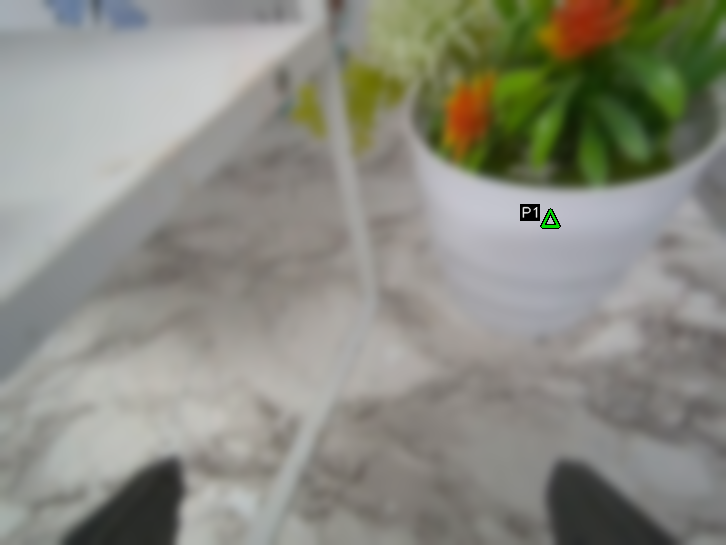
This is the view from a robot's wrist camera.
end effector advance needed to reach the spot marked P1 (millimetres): 78
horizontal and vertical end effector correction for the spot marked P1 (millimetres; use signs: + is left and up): [-72, 36]
